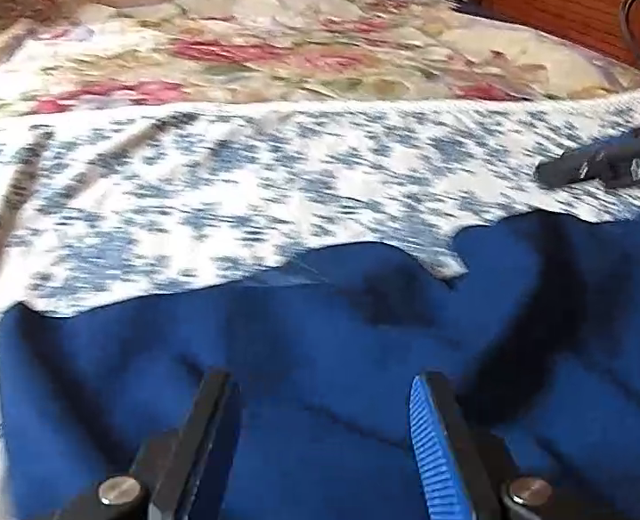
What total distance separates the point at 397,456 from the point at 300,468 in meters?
0.041

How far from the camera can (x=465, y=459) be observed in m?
0.085

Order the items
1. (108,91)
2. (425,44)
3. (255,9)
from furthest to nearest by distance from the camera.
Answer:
(255,9) > (425,44) > (108,91)

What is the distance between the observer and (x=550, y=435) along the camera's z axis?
22.2 centimetres

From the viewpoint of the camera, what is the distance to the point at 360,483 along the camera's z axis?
202 mm

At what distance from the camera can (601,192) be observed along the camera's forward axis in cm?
49.2

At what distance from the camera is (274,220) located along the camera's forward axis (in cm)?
41.2

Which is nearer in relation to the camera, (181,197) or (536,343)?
(536,343)

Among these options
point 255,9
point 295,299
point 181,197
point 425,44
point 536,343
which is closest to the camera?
point 536,343

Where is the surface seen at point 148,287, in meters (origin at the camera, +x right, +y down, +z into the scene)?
(-0.108, 0.017, 0.333)

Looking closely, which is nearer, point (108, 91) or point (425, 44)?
point (108, 91)

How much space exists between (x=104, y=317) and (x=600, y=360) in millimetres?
262

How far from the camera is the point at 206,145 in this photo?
520 millimetres

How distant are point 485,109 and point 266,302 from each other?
1.636 ft

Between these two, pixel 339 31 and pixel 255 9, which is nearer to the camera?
pixel 339 31

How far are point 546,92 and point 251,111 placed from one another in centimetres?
47.7

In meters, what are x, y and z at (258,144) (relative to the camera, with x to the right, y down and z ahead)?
(-0.061, -0.114, 0.534)

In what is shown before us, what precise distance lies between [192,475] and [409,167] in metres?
0.459

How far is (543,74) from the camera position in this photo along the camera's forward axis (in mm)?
845

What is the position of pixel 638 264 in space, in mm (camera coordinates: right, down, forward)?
(221, 5, 333)

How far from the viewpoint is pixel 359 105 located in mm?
654

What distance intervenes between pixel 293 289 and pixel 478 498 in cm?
23.9

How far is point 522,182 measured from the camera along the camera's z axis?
1.640 ft
